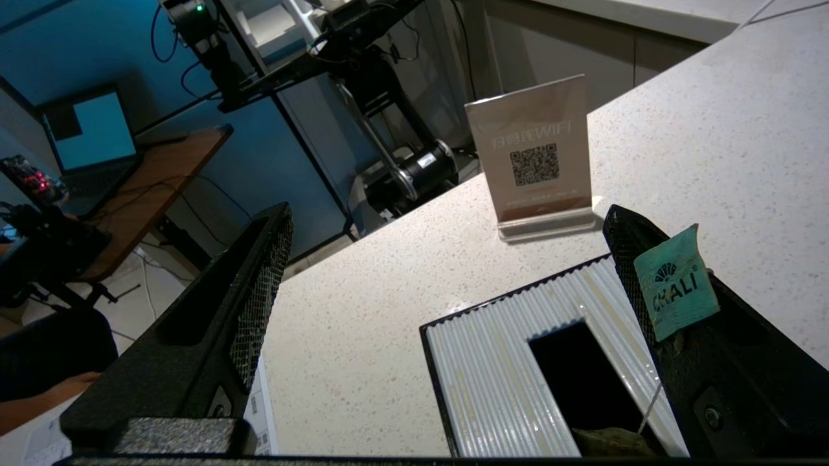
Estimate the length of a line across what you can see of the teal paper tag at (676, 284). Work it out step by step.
Real span: about 1.9 cm
Edge pixels: (664, 242), (689, 325)
Span in the image = sqrt((689 - 664)^2 + (325 - 242)^2) = 87 px
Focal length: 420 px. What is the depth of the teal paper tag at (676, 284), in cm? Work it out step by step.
Distance from the camera = focal length * real span / span in the image = 420 * 1.9 / 87 = 9.2 cm
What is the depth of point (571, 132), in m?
0.383
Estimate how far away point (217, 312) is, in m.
0.086
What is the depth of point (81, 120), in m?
1.178
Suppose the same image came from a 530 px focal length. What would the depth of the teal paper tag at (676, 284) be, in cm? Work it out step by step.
Distance from the camera = focal length * real span / span in the image = 530 * 1.9 / 87 = 11.6 cm
